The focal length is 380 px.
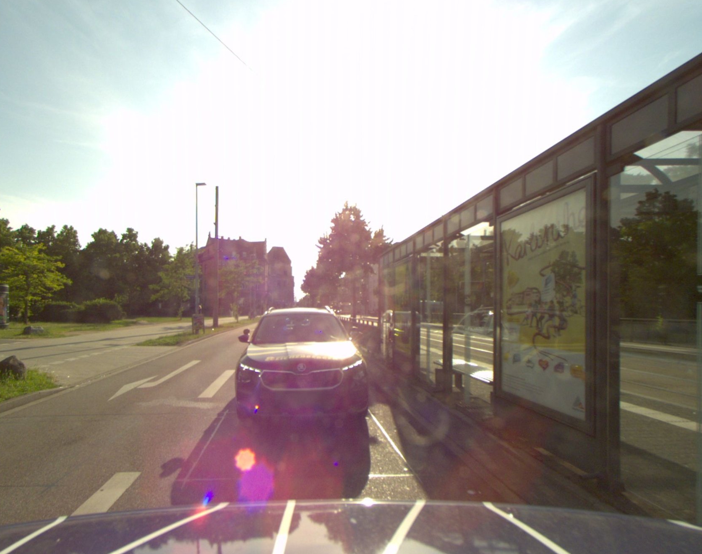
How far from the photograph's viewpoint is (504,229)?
4.08 metres

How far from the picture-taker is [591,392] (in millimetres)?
2921

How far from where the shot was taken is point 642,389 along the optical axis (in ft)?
29.7

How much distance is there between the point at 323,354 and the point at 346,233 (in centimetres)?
1192

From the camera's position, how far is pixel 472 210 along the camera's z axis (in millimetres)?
5469

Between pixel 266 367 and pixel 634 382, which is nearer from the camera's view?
pixel 266 367

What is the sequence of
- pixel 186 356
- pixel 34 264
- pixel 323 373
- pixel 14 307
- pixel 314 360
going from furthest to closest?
pixel 14 307 > pixel 34 264 > pixel 186 356 > pixel 314 360 > pixel 323 373

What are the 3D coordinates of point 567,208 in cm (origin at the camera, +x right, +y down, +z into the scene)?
(159, -50, 323)

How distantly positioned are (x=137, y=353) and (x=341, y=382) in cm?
1093

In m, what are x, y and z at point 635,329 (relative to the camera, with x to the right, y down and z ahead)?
(11.44, 2.29, 17.68)

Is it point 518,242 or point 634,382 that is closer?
point 518,242

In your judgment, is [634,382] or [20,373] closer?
[20,373]

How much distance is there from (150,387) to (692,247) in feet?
104

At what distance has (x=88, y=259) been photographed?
151ft

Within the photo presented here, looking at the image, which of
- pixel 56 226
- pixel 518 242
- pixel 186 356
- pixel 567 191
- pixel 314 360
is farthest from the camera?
pixel 56 226

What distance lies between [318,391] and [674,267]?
28.7 meters

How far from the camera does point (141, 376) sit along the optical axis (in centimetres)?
876

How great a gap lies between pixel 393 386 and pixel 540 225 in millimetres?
4590

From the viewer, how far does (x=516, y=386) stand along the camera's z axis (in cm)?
377

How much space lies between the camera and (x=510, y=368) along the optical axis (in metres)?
3.87

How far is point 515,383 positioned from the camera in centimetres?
376

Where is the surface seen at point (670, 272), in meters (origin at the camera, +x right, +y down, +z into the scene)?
(18.33, -0.08, 25.80)

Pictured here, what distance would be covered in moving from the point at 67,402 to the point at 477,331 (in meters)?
22.4
